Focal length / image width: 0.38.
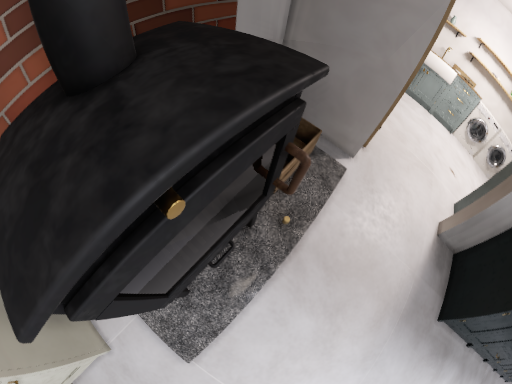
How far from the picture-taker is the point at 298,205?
104.2cm

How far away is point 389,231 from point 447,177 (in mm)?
1401

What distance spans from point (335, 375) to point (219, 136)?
1.201 meters

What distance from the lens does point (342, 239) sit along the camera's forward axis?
1014mm

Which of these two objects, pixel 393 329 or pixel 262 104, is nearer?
pixel 262 104

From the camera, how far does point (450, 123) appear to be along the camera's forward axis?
1910mm

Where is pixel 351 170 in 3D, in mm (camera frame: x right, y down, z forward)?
(674, -152, 1261)

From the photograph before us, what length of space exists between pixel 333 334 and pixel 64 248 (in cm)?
109.9

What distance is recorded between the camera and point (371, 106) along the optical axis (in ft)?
3.127

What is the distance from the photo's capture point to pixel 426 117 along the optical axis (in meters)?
2.013

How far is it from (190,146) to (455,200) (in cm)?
247.8

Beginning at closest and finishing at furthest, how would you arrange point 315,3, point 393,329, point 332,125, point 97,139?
1. point 97,139
2. point 315,3
3. point 393,329
4. point 332,125

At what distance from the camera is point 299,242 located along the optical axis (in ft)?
3.233

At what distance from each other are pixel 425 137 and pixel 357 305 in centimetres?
219.9

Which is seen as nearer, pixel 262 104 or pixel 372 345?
pixel 262 104

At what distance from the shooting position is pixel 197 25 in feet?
1.087

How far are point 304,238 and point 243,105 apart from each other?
3.029 feet

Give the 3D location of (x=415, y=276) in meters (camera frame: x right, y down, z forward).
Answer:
(1.081, 0.573, 0.923)

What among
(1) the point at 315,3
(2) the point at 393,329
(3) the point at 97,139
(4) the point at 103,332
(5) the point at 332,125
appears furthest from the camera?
(5) the point at 332,125

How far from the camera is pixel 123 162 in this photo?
0.136 meters

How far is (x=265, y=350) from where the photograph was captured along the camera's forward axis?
0.707 meters

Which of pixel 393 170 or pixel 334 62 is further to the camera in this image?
pixel 393 170

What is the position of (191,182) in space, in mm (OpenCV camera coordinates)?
(-73, -11, 213)
